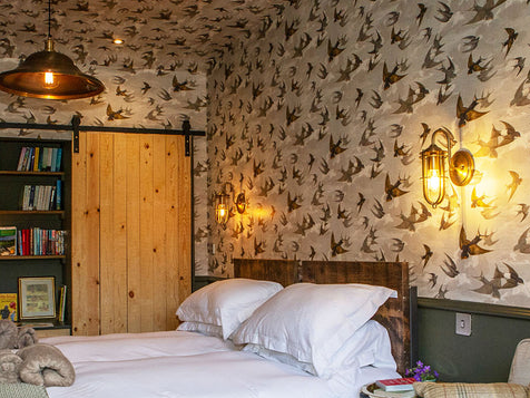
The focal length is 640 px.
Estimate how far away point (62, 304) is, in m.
5.50
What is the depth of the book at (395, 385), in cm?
285.1
